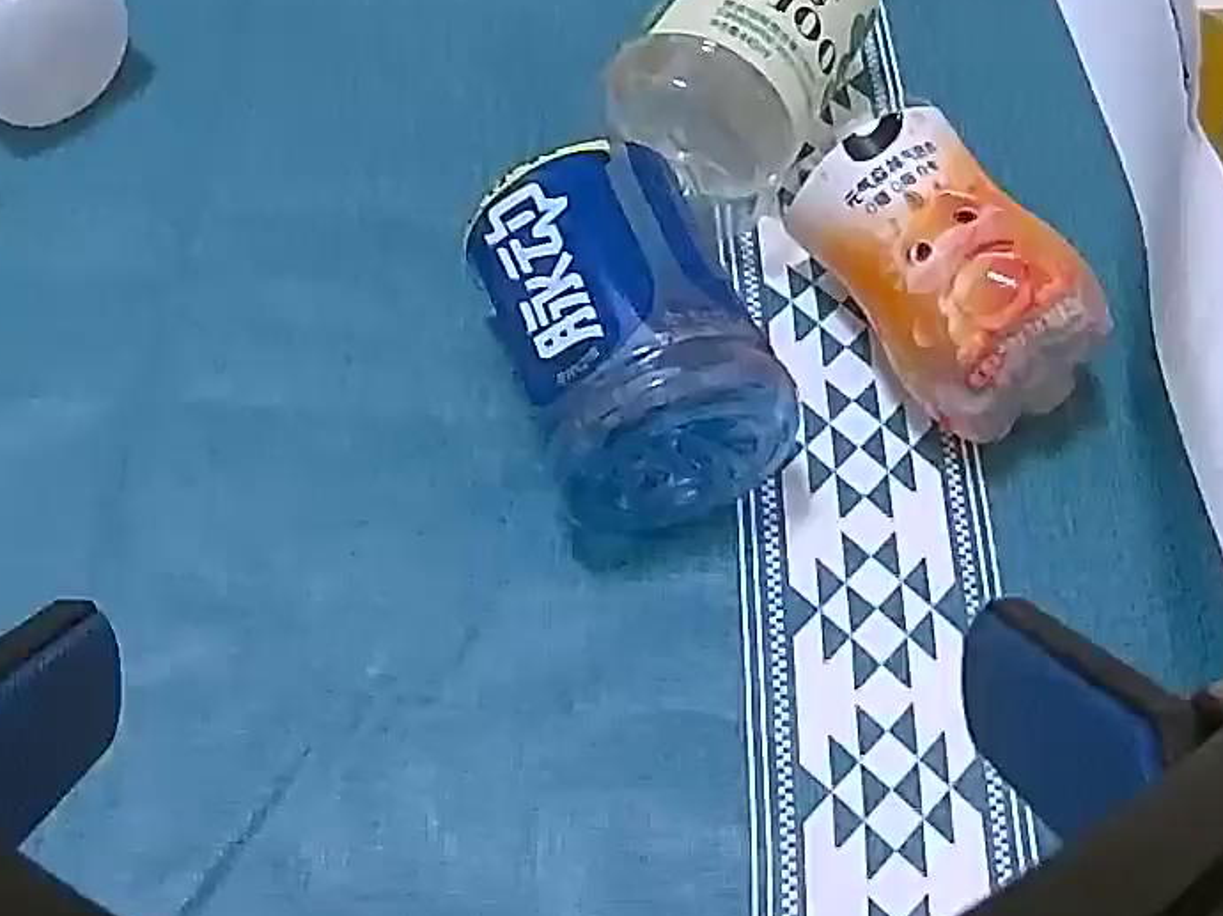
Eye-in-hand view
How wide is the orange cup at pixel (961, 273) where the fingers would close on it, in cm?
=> Approximately 5.4 centimetres
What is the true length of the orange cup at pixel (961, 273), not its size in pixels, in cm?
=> Approximately 9.5 centimetres
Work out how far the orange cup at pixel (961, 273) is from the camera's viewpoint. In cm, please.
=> Approximately 32.5 centimetres
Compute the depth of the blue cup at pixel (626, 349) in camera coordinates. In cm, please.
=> Approximately 30.3 centimetres
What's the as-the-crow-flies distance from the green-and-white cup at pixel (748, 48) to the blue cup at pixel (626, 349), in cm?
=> Approximately 11.4 centimetres
